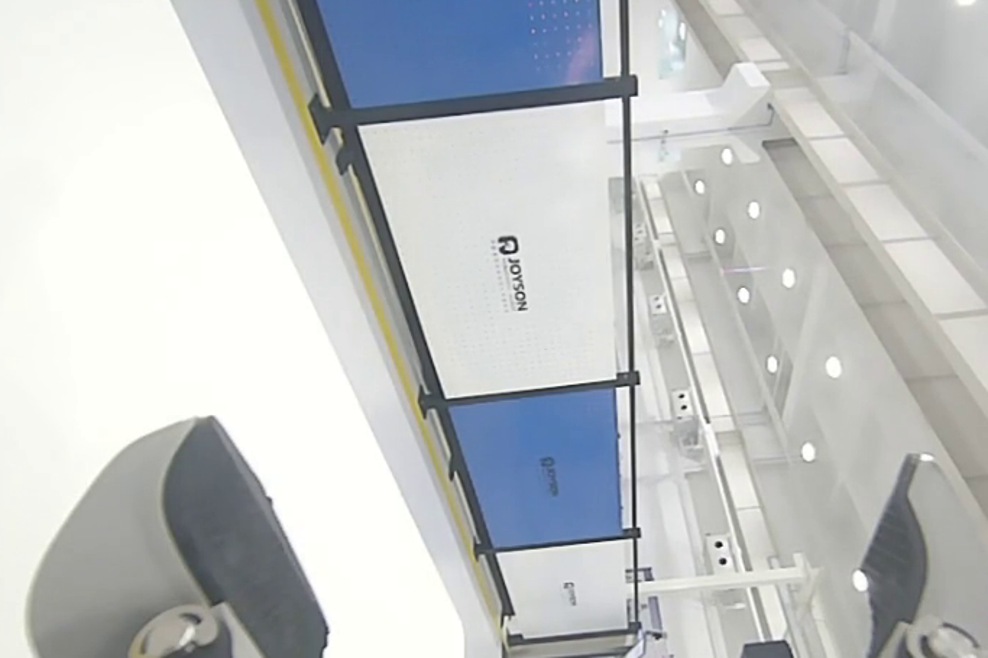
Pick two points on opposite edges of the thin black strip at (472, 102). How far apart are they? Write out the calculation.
Real size ≈ 104.8 cm
Edge pixels: (315, 119), (636, 85)
Apparent size = √((636 − 315)² + (119 − 85)²) = 323 px
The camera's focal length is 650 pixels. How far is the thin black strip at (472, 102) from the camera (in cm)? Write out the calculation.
Distance from the camera = focal length × real size / apparent size = 650 × 104.8 / 323 = 210.9 cm
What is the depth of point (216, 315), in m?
0.405
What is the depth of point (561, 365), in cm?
284.8
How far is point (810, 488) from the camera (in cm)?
564.9
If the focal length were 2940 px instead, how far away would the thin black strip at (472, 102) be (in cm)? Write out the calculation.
Distance from the camera = focal length × real size / apparent size = 2940 × 104.8 / 323 = 953.9 cm
